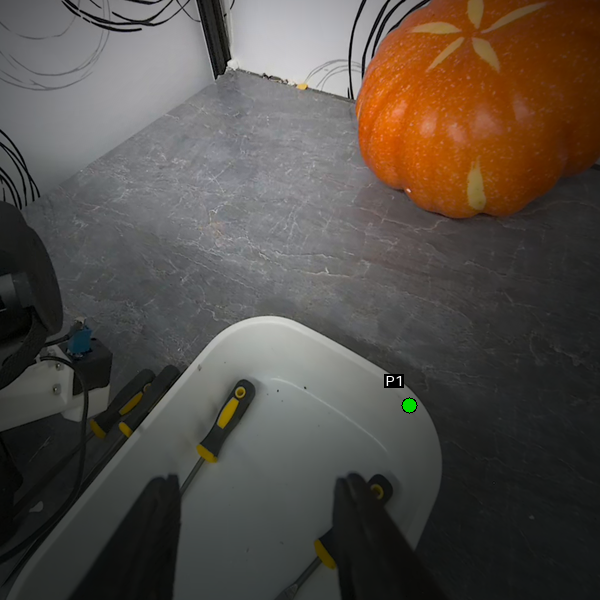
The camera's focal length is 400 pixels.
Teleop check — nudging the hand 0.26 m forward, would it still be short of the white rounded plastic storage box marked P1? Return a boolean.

False

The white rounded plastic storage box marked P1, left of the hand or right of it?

Right for the white rounded plastic storage box marked P1.

